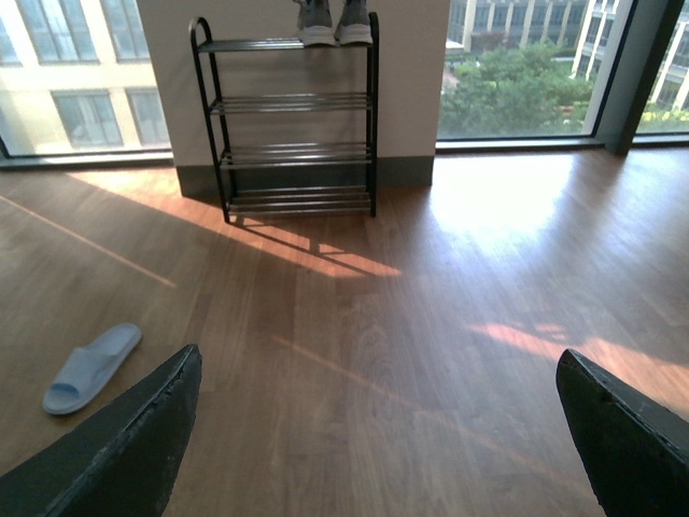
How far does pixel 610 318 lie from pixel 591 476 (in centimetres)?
95.5

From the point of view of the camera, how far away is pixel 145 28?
3.625 ft

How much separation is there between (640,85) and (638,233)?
680 millimetres

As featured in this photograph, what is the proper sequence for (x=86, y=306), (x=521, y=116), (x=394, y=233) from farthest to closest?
(x=521, y=116) → (x=394, y=233) → (x=86, y=306)

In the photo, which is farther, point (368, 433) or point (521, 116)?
point (521, 116)

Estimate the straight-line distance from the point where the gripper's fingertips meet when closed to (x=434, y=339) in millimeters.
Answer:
776

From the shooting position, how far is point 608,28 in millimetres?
1514

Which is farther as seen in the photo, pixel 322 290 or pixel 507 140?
pixel 507 140

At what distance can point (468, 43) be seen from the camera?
5.018ft

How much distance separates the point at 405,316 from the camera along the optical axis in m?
0.906

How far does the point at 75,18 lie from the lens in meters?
1.337

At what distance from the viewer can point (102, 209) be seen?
1325mm

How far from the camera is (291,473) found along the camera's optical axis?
2.052ft

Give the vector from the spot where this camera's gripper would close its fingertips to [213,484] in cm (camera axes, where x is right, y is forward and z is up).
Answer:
(-19.8, 51.7, -29.7)

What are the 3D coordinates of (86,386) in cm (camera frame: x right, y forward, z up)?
(-45.0, 74.1, -21.3)

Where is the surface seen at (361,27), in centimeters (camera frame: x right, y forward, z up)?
(4.1, 106.9, 59.3)

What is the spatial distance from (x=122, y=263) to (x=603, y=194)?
4.833ft

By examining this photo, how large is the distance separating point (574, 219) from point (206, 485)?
118.8 centimetres

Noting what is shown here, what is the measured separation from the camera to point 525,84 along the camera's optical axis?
161.2cm

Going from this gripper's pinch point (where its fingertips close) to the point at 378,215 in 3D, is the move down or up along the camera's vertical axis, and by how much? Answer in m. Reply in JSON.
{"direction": "up", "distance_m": 0.167}

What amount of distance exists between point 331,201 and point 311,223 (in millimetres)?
150

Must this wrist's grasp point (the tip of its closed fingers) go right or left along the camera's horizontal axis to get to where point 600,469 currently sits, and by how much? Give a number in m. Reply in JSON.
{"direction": "right", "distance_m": 0.043}

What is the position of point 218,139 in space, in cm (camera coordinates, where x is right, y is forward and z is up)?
(-38.0, 128.1, 37.2)

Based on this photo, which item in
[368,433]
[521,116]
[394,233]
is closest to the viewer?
[368,433]

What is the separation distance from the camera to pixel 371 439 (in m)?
0.668

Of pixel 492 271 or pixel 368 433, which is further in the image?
pixel 492 271

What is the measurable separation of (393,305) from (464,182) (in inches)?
29.30
